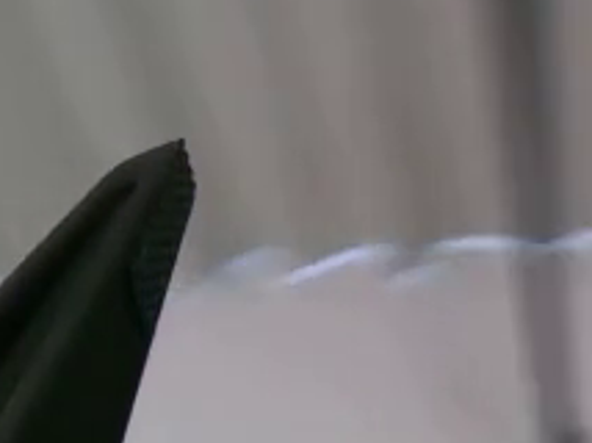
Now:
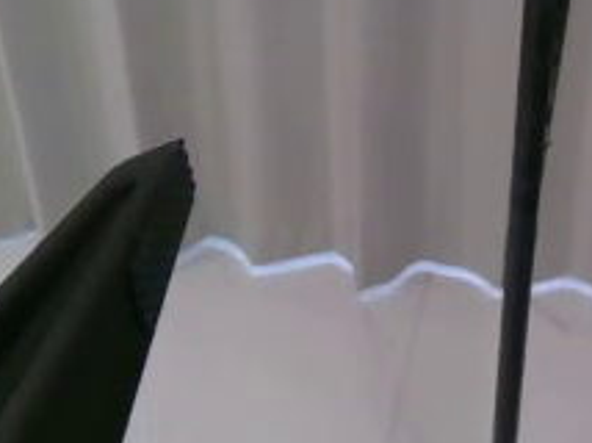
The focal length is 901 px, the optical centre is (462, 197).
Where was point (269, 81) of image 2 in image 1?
[276, 80]
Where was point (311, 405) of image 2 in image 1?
[370, 392]
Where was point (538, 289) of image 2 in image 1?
[571, 243]
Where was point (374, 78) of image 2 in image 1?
[379, 59]
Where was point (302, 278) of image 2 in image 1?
[343, 267]
